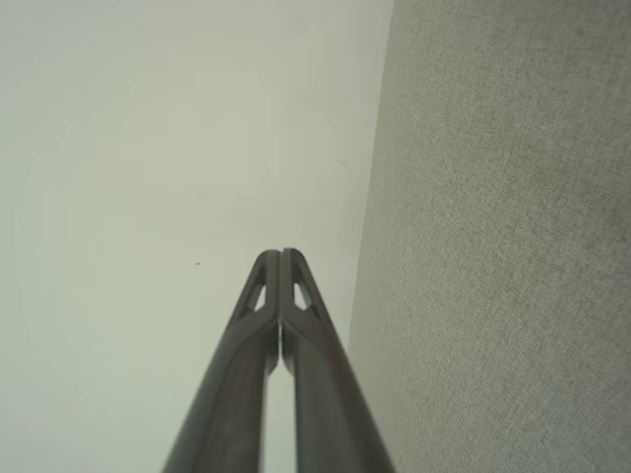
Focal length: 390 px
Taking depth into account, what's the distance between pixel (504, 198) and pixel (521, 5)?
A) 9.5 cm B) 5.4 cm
A
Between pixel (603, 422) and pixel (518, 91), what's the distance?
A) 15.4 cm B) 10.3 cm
A
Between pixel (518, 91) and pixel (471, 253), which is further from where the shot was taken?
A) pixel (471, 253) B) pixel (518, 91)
A
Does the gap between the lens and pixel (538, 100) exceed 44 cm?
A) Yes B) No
B
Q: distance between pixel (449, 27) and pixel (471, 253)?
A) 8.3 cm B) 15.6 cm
B
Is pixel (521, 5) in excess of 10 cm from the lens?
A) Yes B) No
A
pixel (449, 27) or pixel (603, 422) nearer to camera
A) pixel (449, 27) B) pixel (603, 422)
B
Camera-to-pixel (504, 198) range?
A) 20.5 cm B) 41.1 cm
A
